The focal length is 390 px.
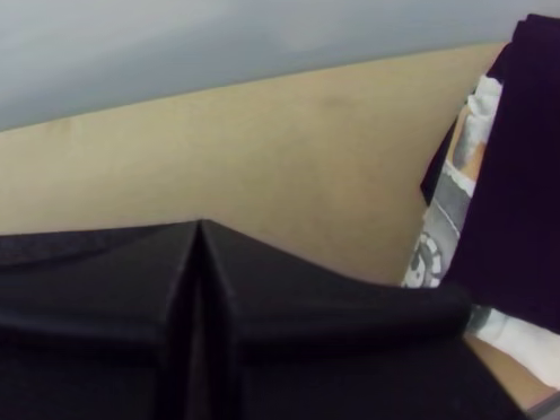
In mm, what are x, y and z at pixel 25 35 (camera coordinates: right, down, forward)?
(-251, -167, 296)

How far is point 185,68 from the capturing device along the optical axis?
1.261 ft

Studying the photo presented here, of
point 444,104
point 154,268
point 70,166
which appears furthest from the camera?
point 70,166

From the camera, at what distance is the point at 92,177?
0.344 metres

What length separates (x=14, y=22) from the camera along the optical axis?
0.277 m

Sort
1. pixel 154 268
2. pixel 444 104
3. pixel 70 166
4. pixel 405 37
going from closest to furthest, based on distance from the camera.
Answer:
pixel 154 268 < pixel 444 104 < pixel 70 166 < pixel 405 37

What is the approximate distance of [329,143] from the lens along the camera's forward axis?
0.317 metres

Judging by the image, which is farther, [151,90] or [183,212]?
[151,90]

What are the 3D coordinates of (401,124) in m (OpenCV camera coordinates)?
(0.104, -0.067, 0.311)

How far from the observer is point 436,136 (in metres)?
0.304

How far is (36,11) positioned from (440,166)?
0.380 metres

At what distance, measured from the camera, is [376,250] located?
0.938ft

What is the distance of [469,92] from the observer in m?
0.309

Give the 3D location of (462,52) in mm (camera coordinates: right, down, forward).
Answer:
(181, -137, 321)

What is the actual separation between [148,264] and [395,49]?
16.57 inches

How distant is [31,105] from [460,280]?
47.8cm

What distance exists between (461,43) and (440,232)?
1.000ft

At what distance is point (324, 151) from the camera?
1.036 feet

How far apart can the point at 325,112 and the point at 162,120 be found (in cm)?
15.5

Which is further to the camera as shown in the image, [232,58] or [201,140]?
[232,58]

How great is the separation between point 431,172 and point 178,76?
28.0 centimetres

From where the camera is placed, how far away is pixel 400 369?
44mm

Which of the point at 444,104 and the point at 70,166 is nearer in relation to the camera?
the point at 444,104
